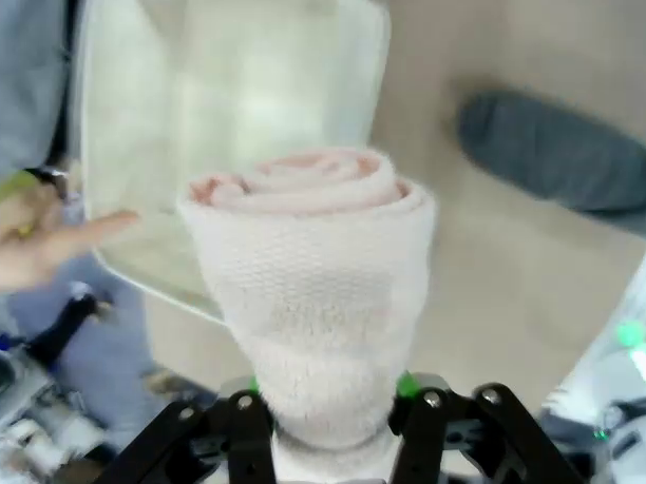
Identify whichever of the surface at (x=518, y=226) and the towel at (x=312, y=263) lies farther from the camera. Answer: The surface at (x=518, y=226).
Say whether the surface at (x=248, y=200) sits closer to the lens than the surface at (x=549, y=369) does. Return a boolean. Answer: True
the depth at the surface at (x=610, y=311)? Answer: 34.0 centimetres.
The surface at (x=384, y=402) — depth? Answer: 11.4 centimetres.
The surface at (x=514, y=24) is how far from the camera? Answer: 26.8 centimetres.
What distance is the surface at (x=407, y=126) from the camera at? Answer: 33.5 centimetres.
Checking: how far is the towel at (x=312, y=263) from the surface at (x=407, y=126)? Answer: 28.1 centimetres.
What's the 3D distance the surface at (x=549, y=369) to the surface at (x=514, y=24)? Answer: 38.3 centimetres.
